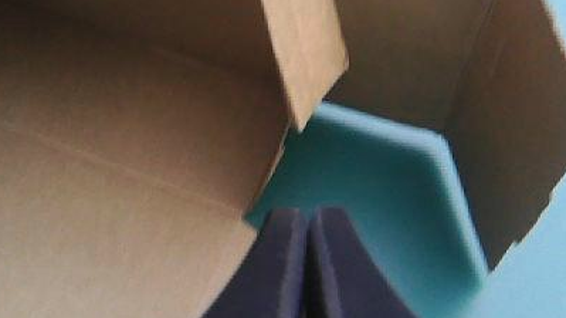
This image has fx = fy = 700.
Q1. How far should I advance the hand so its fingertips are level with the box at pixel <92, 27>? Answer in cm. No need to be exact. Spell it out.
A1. thirty-nine centimetres

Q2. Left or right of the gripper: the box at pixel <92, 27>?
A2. left

